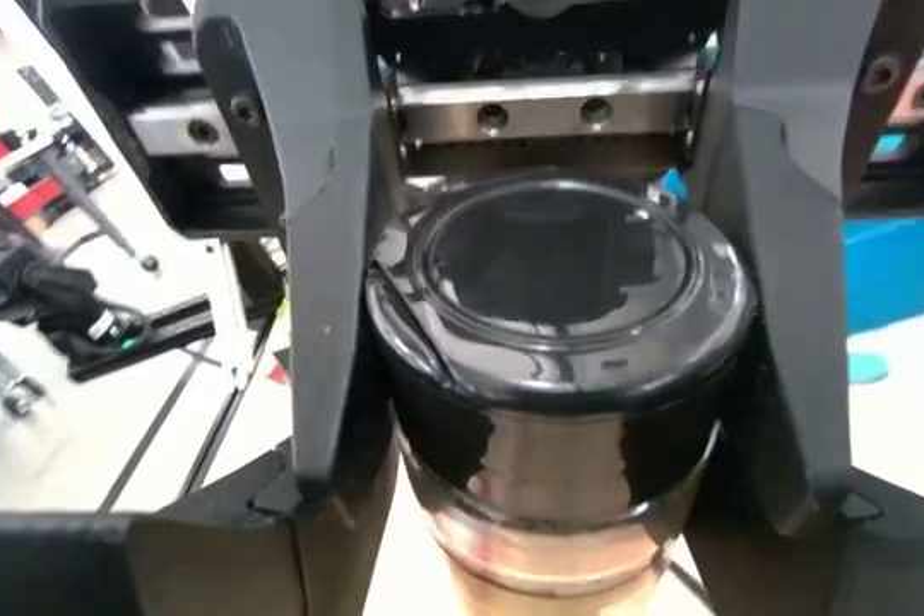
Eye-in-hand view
Prompt: Tell me how wide the black lid is. Answer in millimetres.
Response: 43 millimeters

Prompt: What distance is the black lid from the camera at (millimetres)?
Response: 63 millimeters

